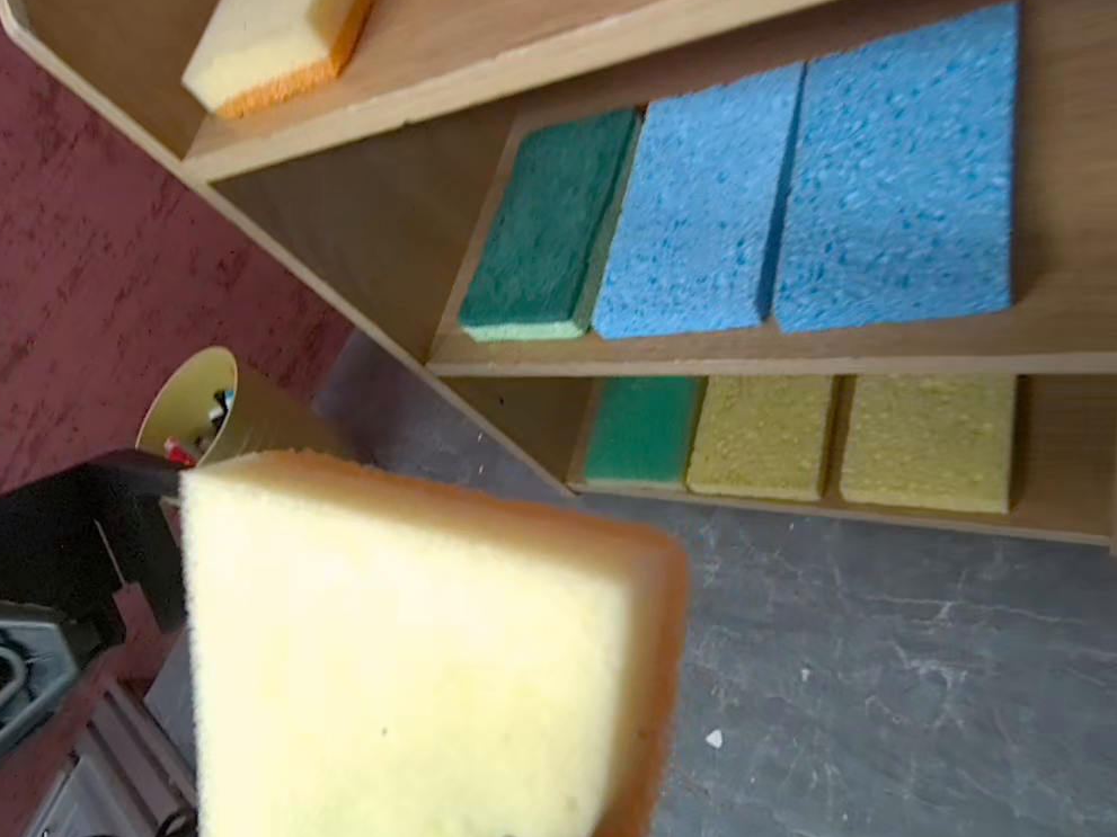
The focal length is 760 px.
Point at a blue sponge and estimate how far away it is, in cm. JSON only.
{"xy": [897, 230], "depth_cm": 27.0}
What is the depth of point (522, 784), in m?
0.088
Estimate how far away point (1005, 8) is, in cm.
28.5
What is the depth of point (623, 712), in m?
0.083
